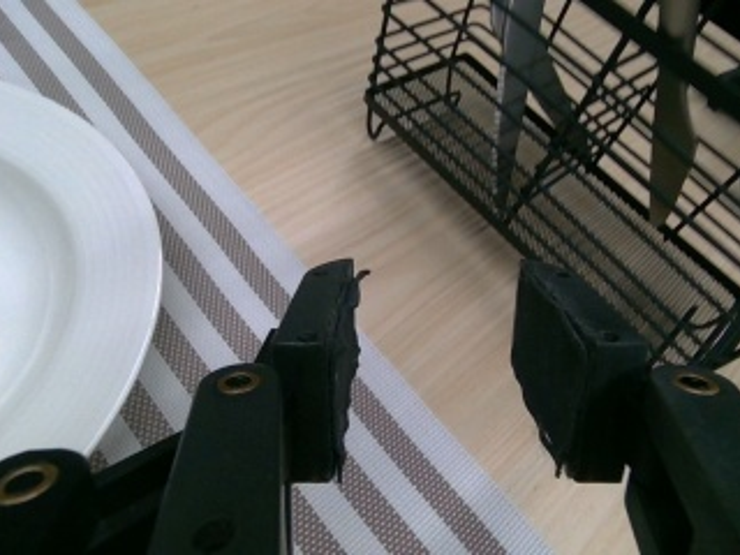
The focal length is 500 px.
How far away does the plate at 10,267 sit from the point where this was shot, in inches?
about 7.9 inches
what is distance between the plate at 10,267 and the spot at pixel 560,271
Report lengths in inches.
about 8.1 inches
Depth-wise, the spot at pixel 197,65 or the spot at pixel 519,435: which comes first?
the spot at pixel 519,435
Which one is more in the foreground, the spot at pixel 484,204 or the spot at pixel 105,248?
the spot at pixel 105,248
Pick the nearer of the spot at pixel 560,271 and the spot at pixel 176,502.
the spot at pixel 176,502
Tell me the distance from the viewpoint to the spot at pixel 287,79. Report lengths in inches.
about 11.7 inches
